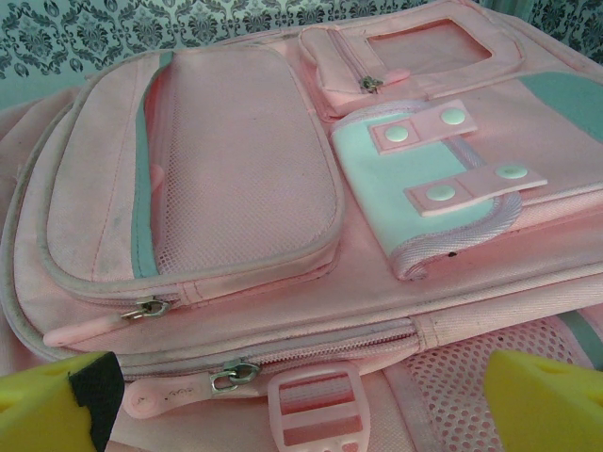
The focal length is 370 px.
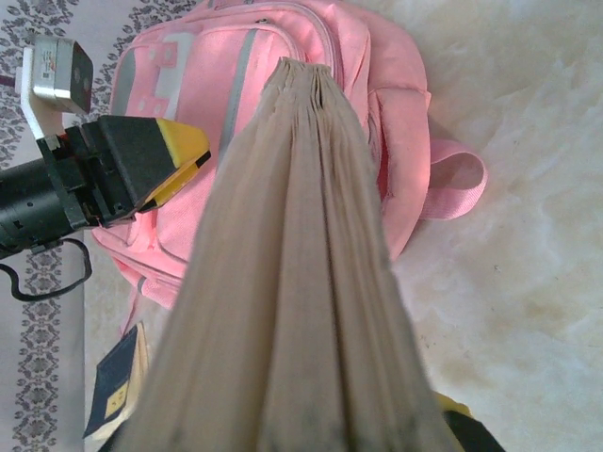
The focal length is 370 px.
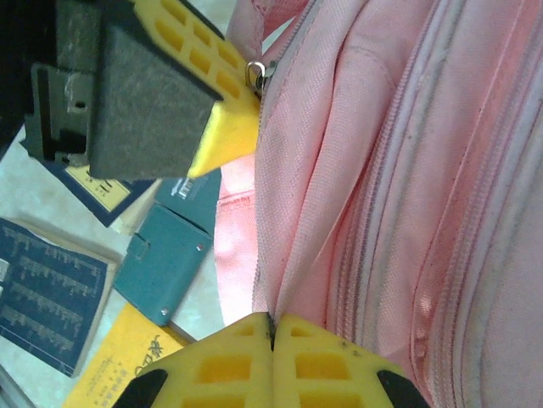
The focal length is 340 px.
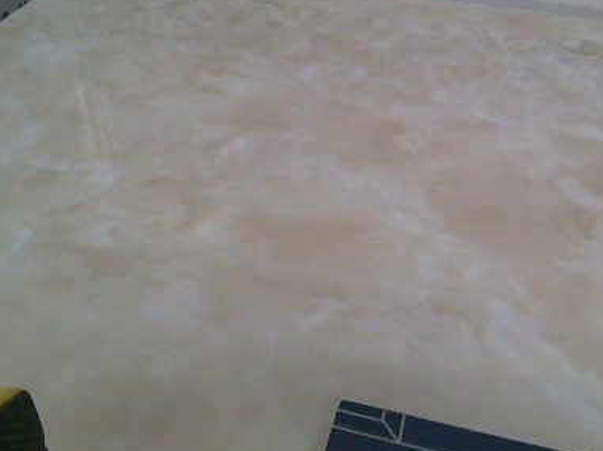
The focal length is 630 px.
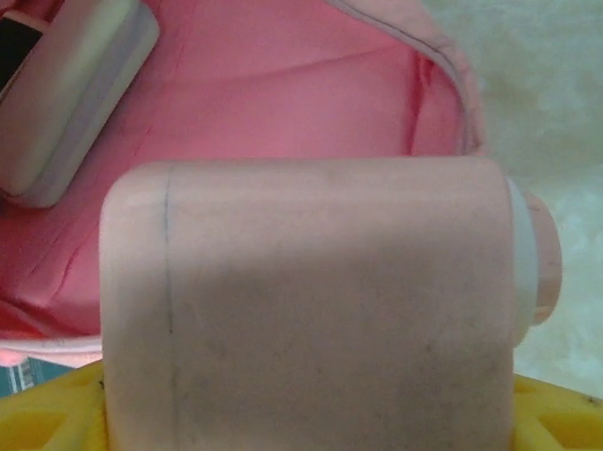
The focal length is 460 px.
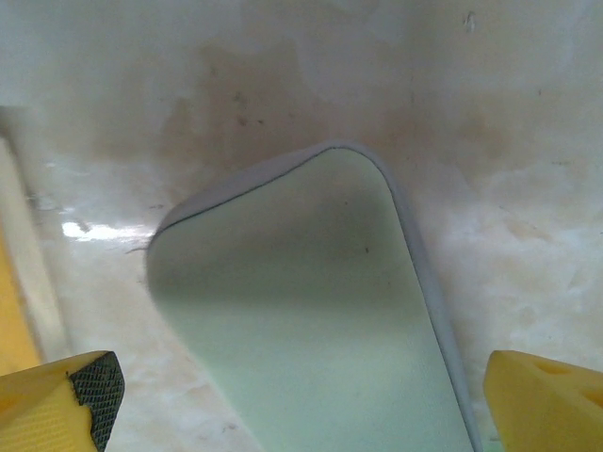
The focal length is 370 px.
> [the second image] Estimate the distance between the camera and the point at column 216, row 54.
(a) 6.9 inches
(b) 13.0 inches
(b) 13.0 inches
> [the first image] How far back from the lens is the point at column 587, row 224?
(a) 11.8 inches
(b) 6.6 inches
(b) 6.6 inches
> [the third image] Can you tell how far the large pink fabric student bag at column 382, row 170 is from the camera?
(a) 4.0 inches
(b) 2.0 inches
(a) 4.0 inches
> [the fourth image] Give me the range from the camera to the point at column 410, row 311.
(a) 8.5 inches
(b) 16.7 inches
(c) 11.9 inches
(a) 8.5 inches
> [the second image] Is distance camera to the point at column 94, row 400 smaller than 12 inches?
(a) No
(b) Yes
(a) No
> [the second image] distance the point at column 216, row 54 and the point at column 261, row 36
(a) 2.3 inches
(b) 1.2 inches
(a) 2.3 inches
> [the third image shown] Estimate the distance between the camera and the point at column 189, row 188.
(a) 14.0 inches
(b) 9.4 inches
(a) 14.0 inches
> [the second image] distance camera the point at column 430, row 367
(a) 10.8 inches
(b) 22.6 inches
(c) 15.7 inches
(a) 10.8 inches
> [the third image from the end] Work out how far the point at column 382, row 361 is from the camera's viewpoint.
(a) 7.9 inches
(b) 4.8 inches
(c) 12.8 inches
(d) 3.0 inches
(a) 7.9 inches
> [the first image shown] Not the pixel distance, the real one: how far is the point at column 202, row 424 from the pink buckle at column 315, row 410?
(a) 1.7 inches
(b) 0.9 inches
(a) 1.7 inches
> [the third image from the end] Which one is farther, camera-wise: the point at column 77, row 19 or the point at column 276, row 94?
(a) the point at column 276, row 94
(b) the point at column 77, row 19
(b) the point at column 77, row 19
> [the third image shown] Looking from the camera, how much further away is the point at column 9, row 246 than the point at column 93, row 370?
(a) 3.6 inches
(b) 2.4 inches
(b) 2.4 inches
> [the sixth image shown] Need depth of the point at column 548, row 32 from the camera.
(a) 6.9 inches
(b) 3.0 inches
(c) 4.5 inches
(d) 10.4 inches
(c) 4.5 inches
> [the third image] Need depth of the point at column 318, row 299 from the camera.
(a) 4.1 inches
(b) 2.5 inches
(a) 4.1 inches
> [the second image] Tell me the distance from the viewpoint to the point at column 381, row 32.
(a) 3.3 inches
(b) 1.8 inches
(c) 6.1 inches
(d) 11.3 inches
(d) 11.3 inches
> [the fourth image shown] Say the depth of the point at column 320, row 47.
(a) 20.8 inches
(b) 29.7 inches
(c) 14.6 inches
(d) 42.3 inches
(c) 14.6 inches
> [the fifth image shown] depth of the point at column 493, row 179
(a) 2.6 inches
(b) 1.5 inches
(a) 2.6 inches
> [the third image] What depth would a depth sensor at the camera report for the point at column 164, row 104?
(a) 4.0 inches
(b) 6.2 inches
(a) 4.0 inches
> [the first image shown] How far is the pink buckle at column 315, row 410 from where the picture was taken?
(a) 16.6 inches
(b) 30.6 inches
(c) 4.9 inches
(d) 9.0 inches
(c) 4.9 inches
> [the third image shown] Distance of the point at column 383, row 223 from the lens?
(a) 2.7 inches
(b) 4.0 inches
(b) 4.0 inches
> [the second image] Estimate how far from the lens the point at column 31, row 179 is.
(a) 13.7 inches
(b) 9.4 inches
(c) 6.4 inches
(b) 9.4 inches
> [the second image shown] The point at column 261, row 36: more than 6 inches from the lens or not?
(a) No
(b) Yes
(b) Yes
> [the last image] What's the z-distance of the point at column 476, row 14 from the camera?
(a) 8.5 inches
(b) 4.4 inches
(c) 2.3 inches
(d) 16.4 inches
(b) 4.4 inches
